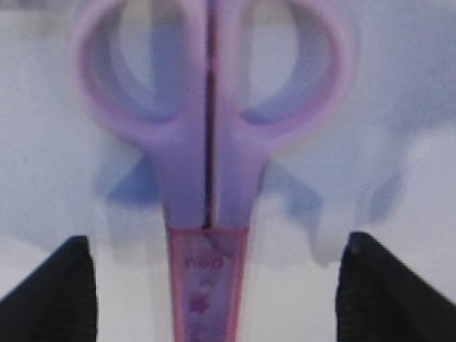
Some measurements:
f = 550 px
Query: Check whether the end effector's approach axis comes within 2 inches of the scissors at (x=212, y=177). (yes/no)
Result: Yes.
